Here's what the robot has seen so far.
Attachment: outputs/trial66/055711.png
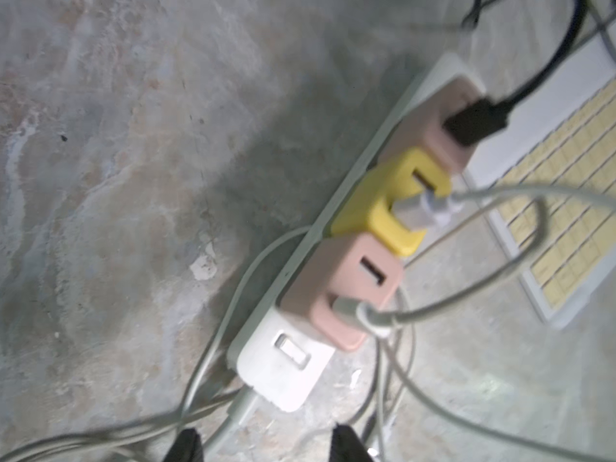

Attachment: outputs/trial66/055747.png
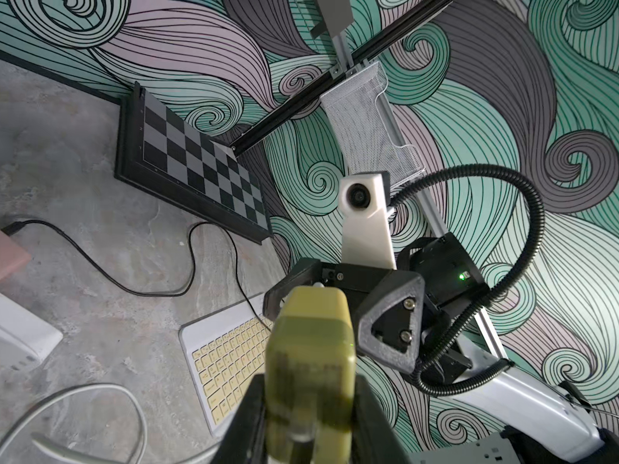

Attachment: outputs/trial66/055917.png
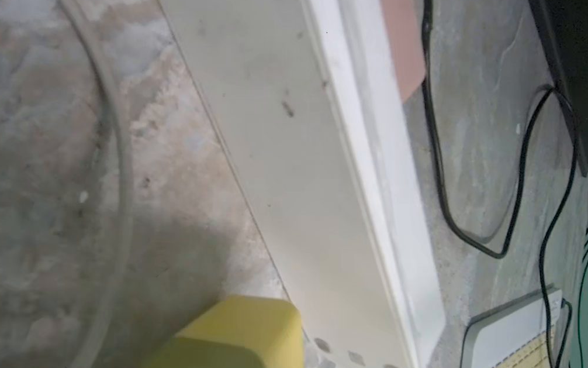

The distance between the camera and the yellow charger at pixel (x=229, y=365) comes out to 3.1 inches.
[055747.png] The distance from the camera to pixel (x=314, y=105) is 29.3 inches.
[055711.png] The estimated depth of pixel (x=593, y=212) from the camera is 11.5 inches.
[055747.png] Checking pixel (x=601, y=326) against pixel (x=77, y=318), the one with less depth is pixel (x=77, y=318).
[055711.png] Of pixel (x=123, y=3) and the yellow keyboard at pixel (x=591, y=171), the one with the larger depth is the yellow keyboard at pixel (x=591, y=171).
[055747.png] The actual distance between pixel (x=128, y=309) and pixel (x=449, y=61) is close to 31.7 inches.
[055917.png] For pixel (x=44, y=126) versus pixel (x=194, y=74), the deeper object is pixel (x=194, y=74).
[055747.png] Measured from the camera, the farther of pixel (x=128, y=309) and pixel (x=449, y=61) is pixel (x=449, y=61).
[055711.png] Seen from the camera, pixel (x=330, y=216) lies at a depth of 8.0 inches.
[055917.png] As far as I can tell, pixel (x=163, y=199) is 4.0 inches from the camera.
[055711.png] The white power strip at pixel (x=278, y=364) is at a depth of 6.0 inches.
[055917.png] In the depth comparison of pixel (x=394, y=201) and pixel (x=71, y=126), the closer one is pixel (x=71, y=126).
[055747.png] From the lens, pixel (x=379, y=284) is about 7.2 inches away.
